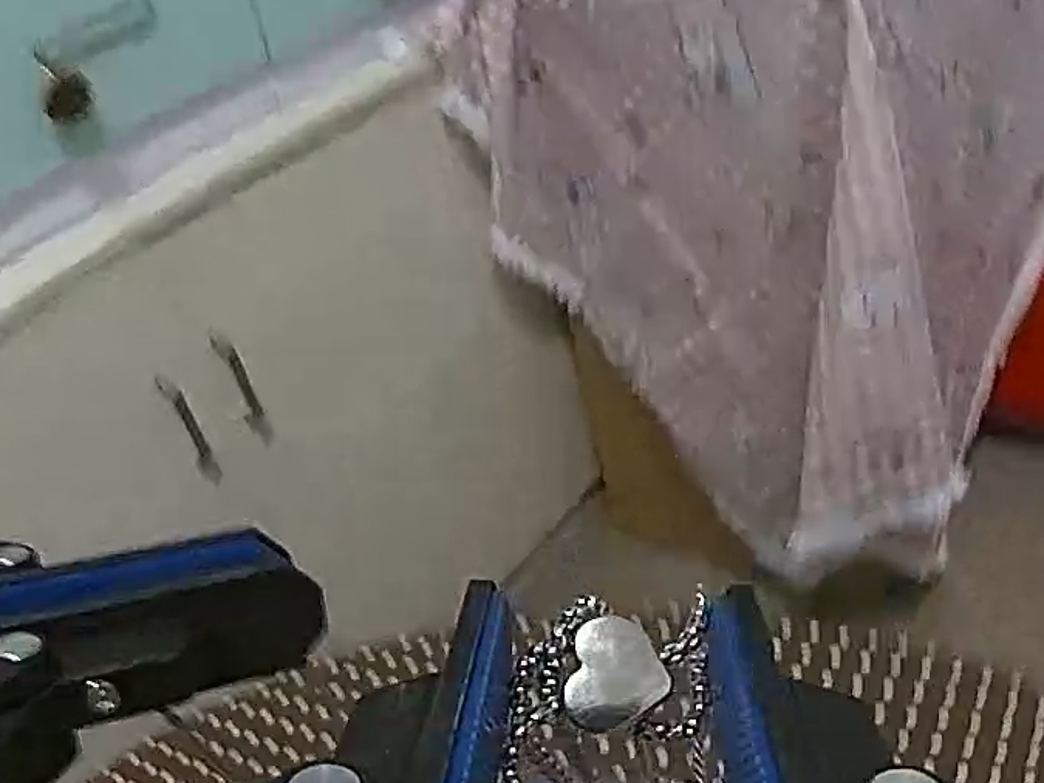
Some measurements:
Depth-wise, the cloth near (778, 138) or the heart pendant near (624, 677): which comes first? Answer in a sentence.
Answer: Of the heart pendant near (624, 677) and the cloth near (778, 138), the one nearer the lens is the heart pendant.
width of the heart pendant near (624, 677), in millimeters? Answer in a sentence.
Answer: A grasp on the heart pendant near (624, 677) requires a jaw opening of about 14 millimeters.
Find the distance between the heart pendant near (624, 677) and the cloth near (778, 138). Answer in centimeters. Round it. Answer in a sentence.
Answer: Between the heart pendant near (624, 677) and the cloth near (778, 138), the distance is 83 centimeters.
